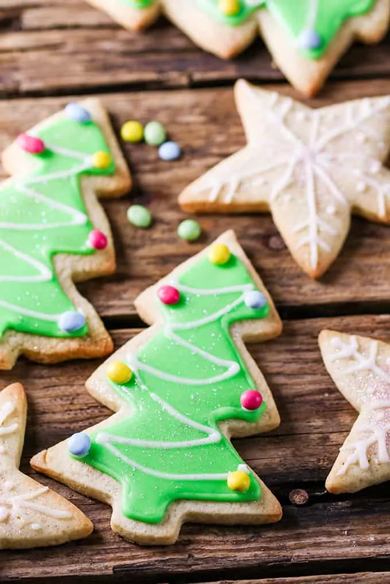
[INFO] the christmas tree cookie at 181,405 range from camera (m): 0.335
